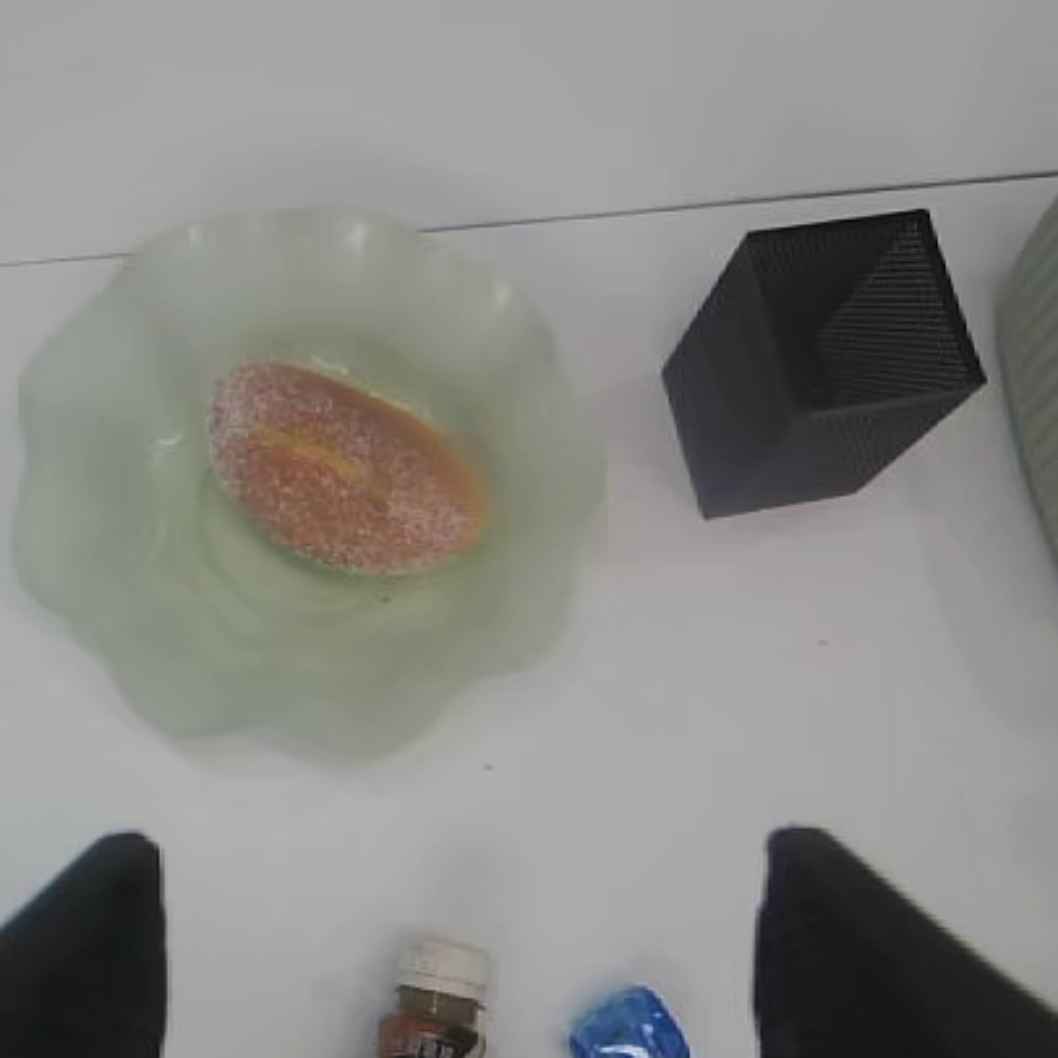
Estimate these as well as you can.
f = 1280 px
Question: Ignore everything else; how wide is the bread at 346,481 in centimetres? Leave out the unit.
Answer: 6.5

Question: How long is the bread at 346,481 in reality in centimetres? Leave out the unit.
Answer: 11.1

Question: Range to the bread at 346,481 in centimetres? Leave out the unit.
Answer: 46.6

